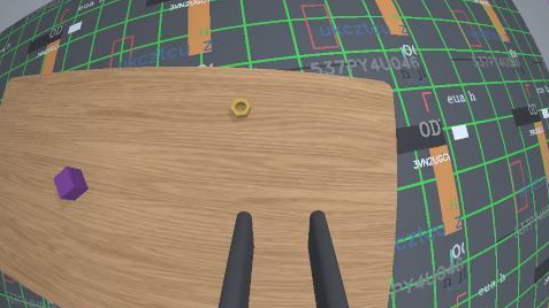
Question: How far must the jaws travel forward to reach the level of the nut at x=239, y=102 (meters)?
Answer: 0.192 m.

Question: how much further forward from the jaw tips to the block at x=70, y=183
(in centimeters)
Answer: 11.5 cm.

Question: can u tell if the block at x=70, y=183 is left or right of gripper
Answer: Left.

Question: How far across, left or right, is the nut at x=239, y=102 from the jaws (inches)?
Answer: Left 1.6 in.

